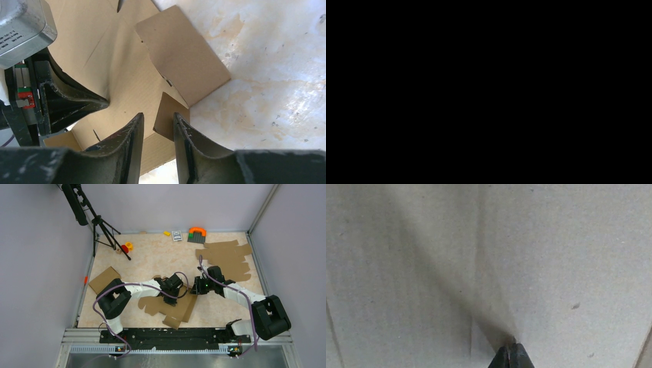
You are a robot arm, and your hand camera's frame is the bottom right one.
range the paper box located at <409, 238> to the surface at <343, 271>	2.4 centimetres
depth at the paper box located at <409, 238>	11.3 centimetres
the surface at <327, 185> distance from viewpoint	10.0 centimetres
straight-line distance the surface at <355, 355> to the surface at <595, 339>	10.6 centimetres
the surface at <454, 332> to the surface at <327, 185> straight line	6.8 centimetres
